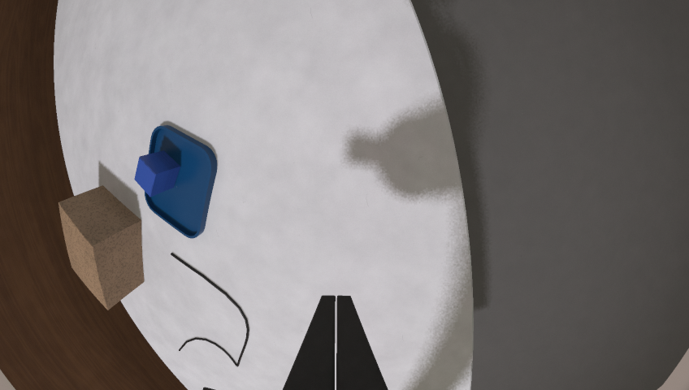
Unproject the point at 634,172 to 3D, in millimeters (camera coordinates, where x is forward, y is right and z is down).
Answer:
(668, 1363, -105)

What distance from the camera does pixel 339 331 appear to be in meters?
0.103

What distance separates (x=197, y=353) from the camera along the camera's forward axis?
0.372 meters

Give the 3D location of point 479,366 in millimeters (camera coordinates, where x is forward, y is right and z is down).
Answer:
(1114, 769, 977)

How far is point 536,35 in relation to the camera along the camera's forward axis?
644mm

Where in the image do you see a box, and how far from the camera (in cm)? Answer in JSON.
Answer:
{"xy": [103, 244], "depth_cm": 22.5}

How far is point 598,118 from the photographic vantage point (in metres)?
0.666

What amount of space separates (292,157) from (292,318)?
19.3 centimetres

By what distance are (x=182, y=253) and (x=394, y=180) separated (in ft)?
0.923

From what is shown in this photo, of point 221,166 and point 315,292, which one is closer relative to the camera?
point 221,166

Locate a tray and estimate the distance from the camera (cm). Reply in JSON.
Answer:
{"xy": [188, 183], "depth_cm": 25.2}

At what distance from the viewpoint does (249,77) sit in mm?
210

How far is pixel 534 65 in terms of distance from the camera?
0.684m

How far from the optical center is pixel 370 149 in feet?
0.693

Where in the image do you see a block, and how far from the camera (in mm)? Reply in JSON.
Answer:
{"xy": [156, 172], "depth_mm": 213}

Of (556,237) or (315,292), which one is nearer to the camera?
(315,292)

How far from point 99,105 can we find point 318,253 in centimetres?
40.1

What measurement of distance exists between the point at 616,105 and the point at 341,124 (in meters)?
1.274

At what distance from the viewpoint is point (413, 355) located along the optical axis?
0.272 meters
